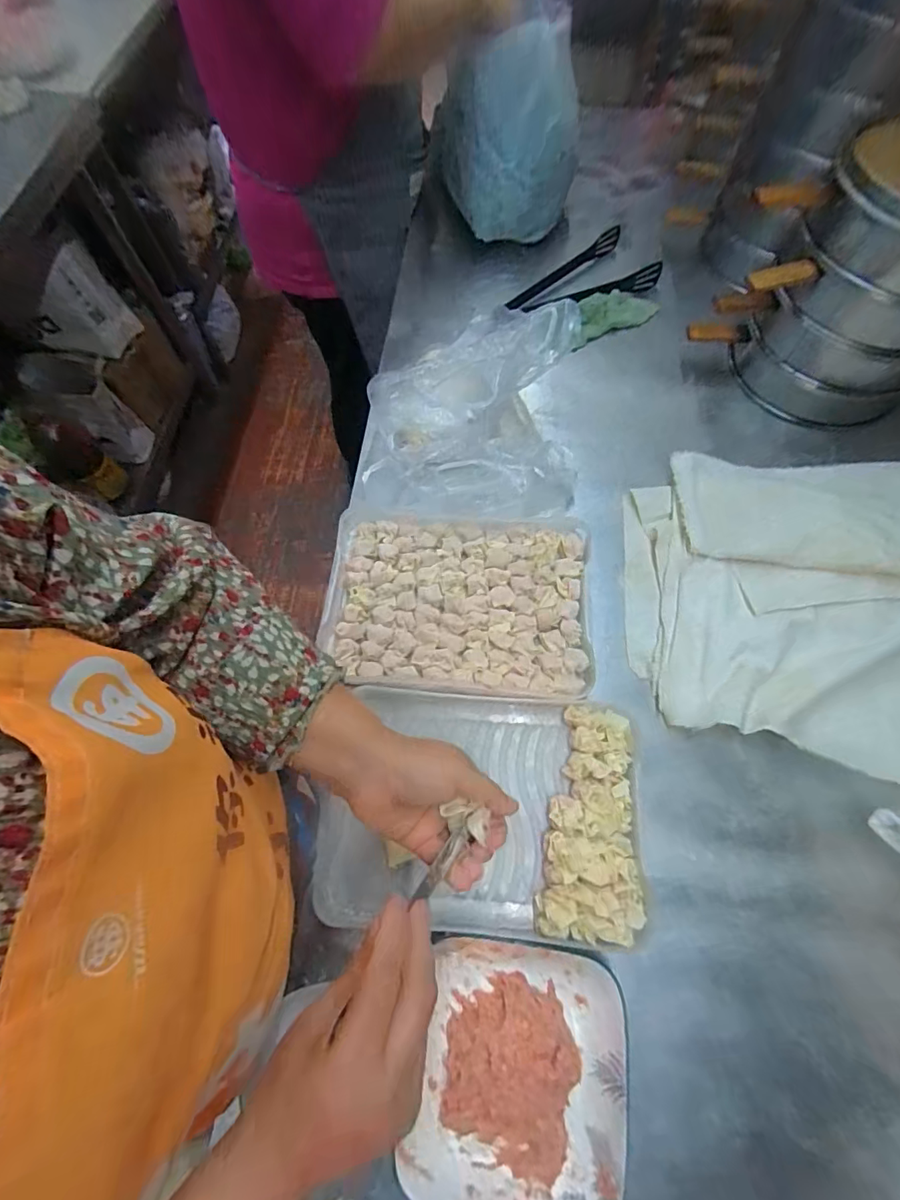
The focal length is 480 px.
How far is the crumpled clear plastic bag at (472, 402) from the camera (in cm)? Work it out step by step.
Opposite edges: (354, 489), (573, 489)
Actual size: about 27.3 cm
Size in pixels = 573 - 354 = 219 px
Distance = focal length * actual size / size in pixels = 480 * 27.3 / 219 = 59.8 cm
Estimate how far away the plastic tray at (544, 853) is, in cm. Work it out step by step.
Opposite edges: (319, 817), (637, 817)
Actual size: about 31.9 cm
Size in pixels = 637 - 319 = 318 px
Distance = focal length * actual size / size in pixels = 480 * 31.9 / 318 = 48.2 cm
